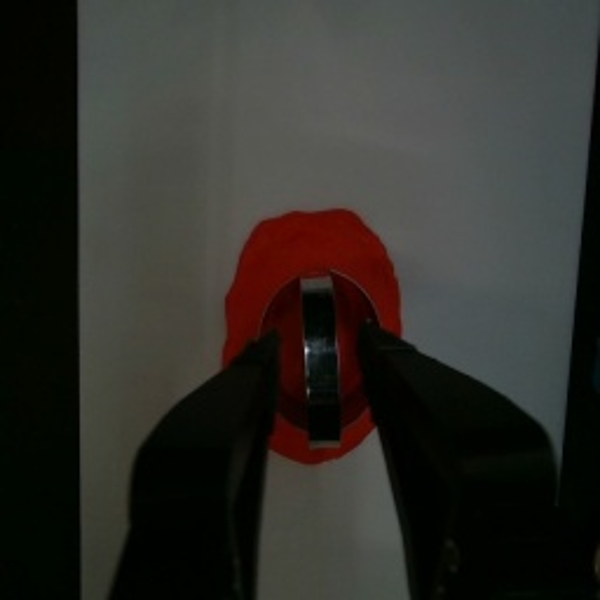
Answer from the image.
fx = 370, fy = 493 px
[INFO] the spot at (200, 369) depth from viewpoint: 20cm
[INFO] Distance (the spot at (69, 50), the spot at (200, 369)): 15cm
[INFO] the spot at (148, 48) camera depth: 20cm
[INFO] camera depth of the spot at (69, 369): 20cm
